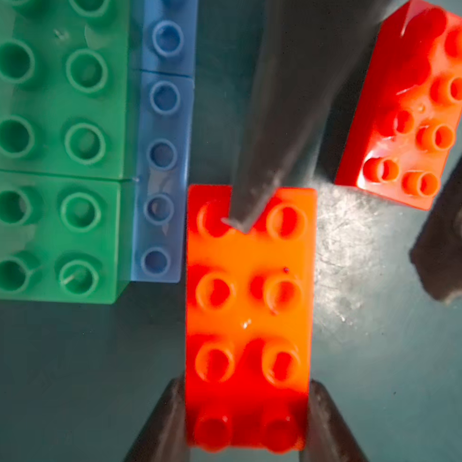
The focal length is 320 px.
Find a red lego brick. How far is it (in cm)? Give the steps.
Location: (416, 90)
Endpoints: (363, 86), (459, 117)
Size in the image = sqrt((459 - 363)^2 + (117 - 86)^2) = 101 px
Physical size ≈ 3.7 cm
Distance from the camera = focal length * physical size / size in the image = 320 * 3.7 / 101 = 11.7 cm
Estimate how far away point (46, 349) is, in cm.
12.0
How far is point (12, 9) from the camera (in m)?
0.078
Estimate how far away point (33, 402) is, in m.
0.121
